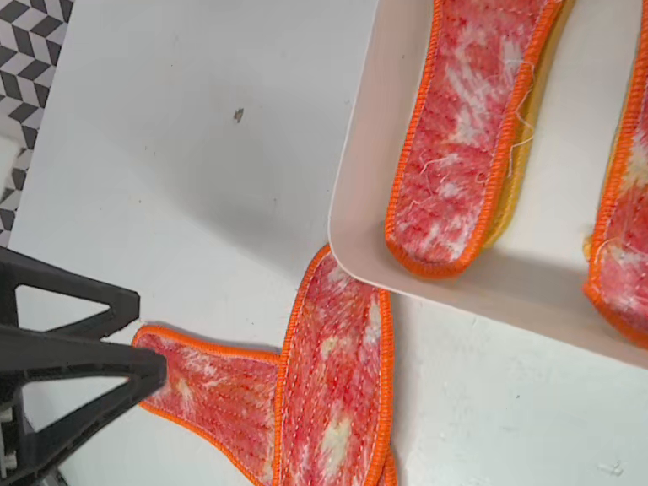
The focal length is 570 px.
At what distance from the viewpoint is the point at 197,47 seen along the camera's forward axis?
0.419m

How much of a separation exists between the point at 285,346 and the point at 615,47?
0.209 m

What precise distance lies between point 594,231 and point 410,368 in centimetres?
10.2

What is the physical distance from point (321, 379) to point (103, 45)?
372mm

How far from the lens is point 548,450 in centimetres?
25.6

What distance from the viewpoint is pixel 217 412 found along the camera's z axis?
0.363m

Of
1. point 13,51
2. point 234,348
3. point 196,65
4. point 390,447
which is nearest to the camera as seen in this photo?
point 390,447

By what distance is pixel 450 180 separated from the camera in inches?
10.69

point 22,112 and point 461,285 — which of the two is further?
point 22,112

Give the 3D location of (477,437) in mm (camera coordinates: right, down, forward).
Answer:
(67, 81, 274)

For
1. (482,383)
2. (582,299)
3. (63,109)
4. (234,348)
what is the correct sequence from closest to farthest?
(582,299), (482,383), (234,348), (63,109)

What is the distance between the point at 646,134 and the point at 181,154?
0.295 m

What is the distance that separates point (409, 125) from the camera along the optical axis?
0.289 m

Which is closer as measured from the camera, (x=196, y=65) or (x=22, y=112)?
(x=196, y=65)

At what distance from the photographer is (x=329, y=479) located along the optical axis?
0.990ft

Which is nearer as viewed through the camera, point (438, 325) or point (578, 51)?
point (578, 51)

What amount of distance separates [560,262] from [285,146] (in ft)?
0.557

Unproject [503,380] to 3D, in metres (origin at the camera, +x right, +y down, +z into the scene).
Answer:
(0.077, 0.056, 0.269)

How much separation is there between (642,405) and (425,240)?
0.101 meters

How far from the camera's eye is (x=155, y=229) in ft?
1.400

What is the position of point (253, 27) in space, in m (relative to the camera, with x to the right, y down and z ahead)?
(-0.050, -0.141, 0.385)

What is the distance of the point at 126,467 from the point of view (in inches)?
16.45

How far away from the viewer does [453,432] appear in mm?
281
